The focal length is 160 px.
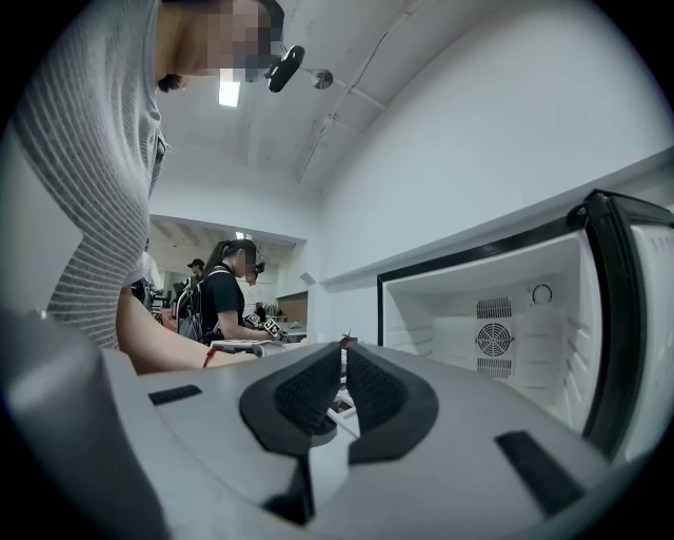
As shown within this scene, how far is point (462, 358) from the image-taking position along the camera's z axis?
0.338 m

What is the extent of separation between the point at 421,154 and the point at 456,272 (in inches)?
41.96

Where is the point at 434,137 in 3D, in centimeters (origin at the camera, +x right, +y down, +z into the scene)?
(60.6, -84.5, 79.4)

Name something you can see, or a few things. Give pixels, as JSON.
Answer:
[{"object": "ceiling lamp", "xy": [228, 93]}]

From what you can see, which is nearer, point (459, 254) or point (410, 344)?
point (459, 254)

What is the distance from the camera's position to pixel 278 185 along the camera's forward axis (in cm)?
223.9

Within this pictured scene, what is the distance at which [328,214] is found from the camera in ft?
7.197

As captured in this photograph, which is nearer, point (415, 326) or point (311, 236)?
point (415, 326)

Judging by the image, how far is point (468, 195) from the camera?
0.637 meters

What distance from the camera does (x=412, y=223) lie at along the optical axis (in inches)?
37.25

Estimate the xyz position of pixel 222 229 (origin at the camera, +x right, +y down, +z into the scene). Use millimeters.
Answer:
(-1672, -519, 1912)

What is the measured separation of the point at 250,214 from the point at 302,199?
839 mm

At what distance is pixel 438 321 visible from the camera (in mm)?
430

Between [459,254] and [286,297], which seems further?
[286,297]

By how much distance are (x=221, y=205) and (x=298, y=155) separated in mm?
1333

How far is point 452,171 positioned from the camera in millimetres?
707

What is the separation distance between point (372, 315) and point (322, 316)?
0.908m

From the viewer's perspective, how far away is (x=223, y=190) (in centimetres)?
183.2
